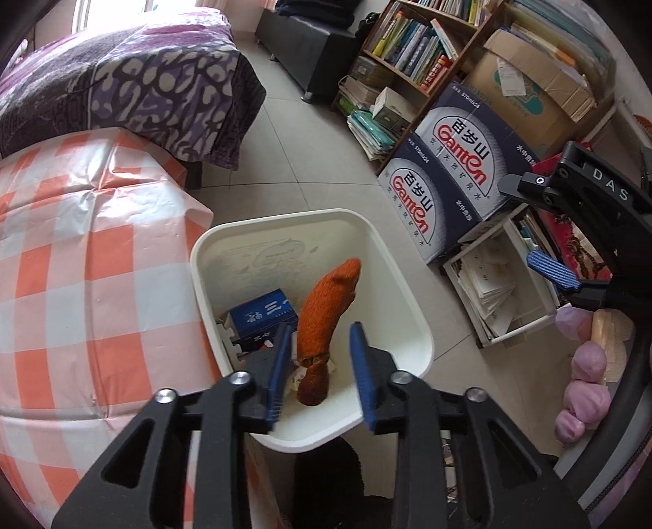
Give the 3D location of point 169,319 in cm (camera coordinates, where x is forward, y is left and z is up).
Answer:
(17.9, 12.6, -4.1)

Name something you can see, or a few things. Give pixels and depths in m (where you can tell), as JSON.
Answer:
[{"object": "blue box", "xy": [265, 315], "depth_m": 0.413}, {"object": "checkered table", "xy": [82, 252]}, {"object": "white trash bin", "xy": [412, 309], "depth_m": 0.282}, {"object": "orange-brown peel-like scrap", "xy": [326, 313], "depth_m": 0.114}]

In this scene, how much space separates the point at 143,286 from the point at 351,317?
0.300 meters

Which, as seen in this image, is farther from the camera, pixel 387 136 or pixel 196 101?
pixel 387 136

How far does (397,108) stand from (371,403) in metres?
0.919

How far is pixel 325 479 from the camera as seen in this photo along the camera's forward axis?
29.5 centimetres

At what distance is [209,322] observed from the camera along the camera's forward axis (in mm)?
189

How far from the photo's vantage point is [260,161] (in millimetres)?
691

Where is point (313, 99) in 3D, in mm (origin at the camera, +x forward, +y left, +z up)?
(1012, 34, 824)

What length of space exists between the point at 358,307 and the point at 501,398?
71.9 centimetres

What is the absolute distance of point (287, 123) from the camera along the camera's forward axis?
85.5cm

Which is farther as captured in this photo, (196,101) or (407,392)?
(196,101)

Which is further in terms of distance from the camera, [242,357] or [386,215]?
[386,215]

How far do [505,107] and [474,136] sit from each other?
0.440ft

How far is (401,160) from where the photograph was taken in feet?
2.410

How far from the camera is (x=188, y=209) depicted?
23.7 cm

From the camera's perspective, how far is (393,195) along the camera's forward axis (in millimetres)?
806

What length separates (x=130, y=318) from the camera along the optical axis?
164mm
